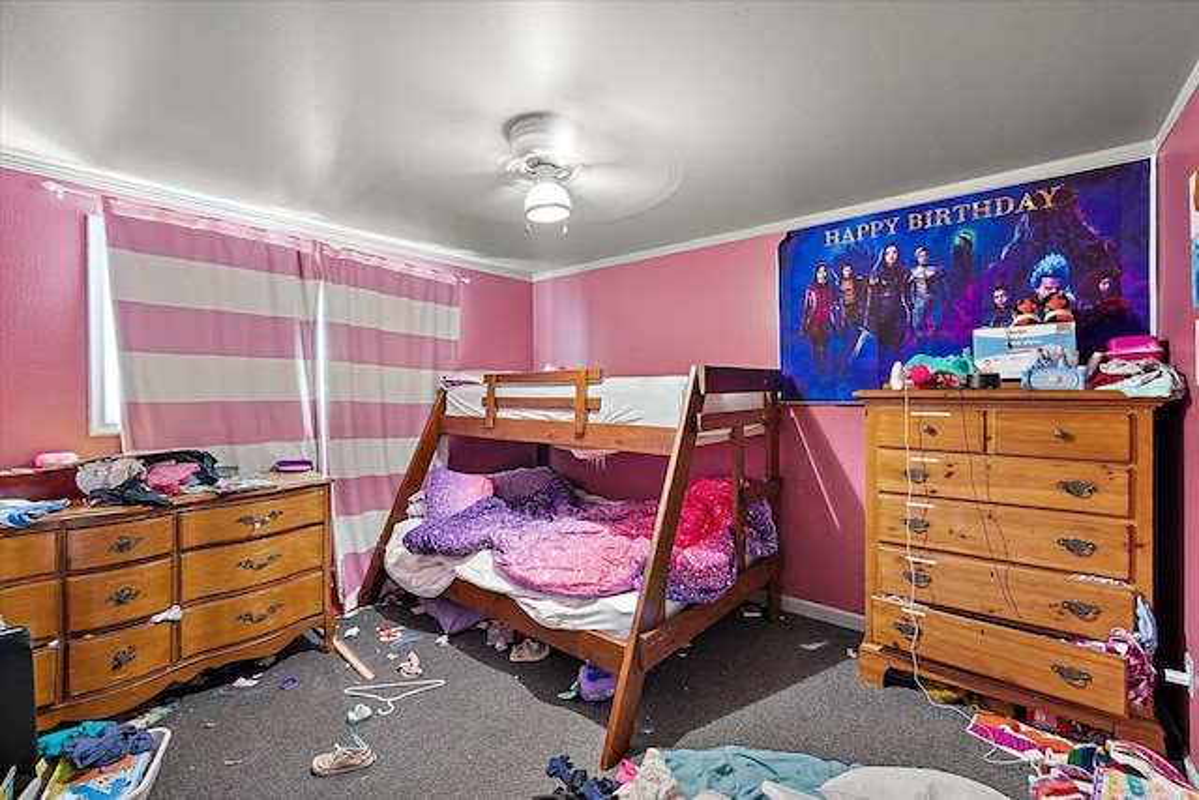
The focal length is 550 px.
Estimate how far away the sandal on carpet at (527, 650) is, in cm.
270.6
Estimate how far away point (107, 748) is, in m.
1.79
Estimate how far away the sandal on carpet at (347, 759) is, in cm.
191.3
